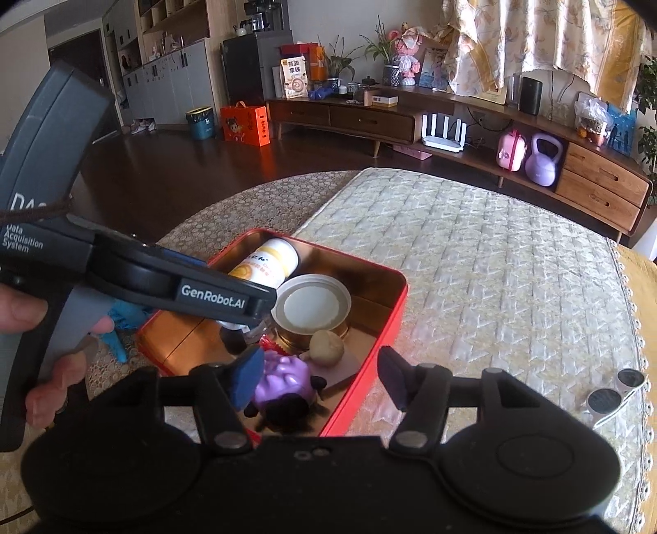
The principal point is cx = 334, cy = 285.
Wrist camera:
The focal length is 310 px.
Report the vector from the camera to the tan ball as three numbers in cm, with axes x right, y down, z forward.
0.4, 5.3, 23.8

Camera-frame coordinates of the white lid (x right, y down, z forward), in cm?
-0.9, 2.6, 28.7

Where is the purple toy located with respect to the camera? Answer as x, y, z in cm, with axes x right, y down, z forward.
-2.8, 6.9, 20.7

